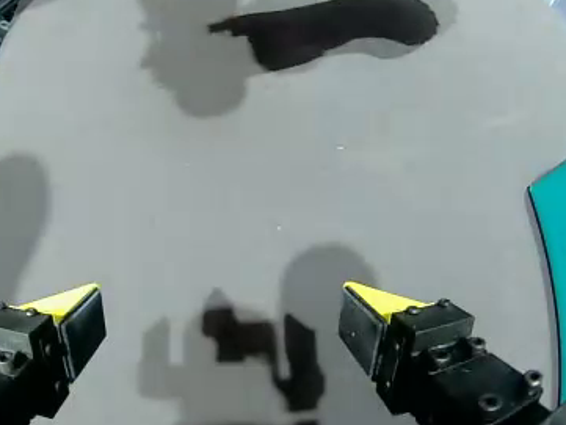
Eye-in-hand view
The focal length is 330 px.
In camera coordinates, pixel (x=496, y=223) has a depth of 26.6cm.
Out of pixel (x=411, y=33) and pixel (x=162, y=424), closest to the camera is pixel (x=162, y=424).
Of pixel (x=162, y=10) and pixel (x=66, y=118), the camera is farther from pixel (x=162, y=10).
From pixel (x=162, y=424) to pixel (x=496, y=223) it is 32.8cm.
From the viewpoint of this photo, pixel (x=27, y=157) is 26.8cm away.
